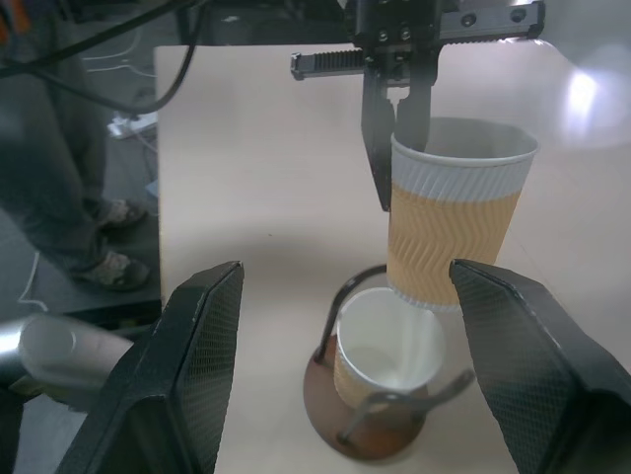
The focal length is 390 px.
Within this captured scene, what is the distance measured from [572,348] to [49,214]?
3.593 feet

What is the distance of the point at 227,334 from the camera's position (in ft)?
0.284

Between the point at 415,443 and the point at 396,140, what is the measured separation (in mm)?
236

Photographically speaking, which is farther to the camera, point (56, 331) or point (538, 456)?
point (56, 331)

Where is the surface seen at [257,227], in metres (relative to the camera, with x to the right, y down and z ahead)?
(-0.057, -0.010, 0.425)

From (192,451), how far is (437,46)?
182 millimetres

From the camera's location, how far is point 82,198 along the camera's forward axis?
1.022 meters

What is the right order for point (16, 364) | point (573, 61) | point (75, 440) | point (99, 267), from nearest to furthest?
point (75, 440) → point (16, 364) → point (573, 61) → point (99, 267)

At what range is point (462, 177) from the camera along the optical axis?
16.8cm

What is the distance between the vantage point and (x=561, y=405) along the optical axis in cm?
6.2

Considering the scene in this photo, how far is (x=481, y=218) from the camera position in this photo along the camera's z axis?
0.180 metres

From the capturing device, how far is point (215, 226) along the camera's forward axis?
1.384ft

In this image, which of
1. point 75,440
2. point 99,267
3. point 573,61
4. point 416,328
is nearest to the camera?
point 75,440

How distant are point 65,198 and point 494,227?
3.332ft

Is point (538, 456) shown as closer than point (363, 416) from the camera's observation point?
Yes

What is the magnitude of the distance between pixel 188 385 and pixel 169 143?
48.7 centimetres

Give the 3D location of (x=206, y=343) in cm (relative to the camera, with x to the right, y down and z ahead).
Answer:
(-1.9, 2.0, 7.2)

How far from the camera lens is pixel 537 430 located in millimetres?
68

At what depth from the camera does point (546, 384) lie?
6.5cm

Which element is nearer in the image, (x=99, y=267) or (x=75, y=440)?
(x=75, y=440)

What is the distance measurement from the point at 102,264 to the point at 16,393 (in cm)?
77.1

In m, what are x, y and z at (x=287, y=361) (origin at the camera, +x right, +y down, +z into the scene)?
(-0.020, 0.107, 0.333)

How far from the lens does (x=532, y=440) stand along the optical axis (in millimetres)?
69
